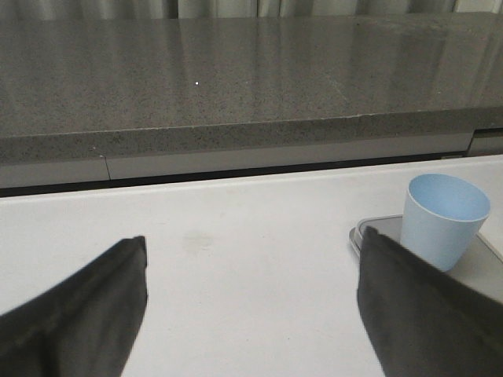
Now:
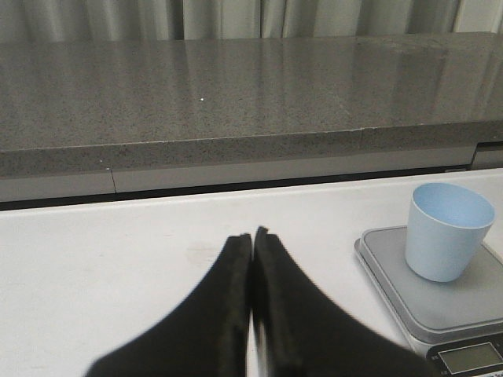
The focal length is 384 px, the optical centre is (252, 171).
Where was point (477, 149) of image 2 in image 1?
[474, 136]
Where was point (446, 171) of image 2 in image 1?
[443, 158]
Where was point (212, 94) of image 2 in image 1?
[207, 78]
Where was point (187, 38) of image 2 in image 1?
[182, 16]
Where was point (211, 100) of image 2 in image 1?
[205, 84]
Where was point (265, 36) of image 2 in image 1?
[261, 15]
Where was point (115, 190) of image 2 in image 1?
[109, 177]
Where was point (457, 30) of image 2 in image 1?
[457, 10]
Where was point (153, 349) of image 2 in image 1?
on the gripper
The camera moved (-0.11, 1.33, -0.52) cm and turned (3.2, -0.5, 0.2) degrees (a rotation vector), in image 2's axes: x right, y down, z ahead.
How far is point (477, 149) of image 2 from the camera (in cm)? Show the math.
In image 1: (474, 136)
Lens distortion: small
Corrected for the turn = (474, 136) rotated by (-3.2, 0.5, -0.2) degrees = (478, 157)
Disparity in y = 157 - 149 = 8 px, too small to triangulate
Depth ~ 65.6 cm
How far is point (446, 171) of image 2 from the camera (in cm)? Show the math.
In image 1: (443, 158)
Lens distortion: small
Corrected for the turn = (443, 158) rotated by (-3.2, 0.5, -0.2) degrees = (447, 179)
Disparity in y = 179 - 171 = 8 px, too small to triangulate
Depth ~ 66.8 cm
